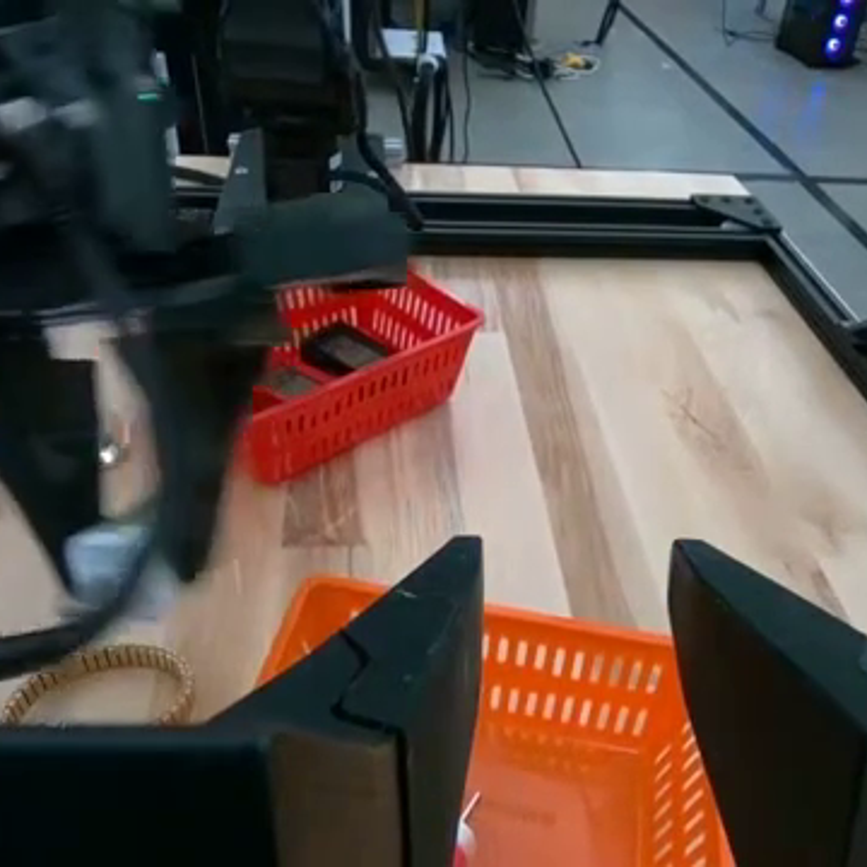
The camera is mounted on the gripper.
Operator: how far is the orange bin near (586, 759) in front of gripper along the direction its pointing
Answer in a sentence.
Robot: I'd say 14.2 cm.
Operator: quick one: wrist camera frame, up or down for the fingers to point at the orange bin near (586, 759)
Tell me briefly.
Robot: Down from the camera's view.
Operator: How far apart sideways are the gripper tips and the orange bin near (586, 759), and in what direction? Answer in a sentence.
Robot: I'd say 2.0 cm to the right.
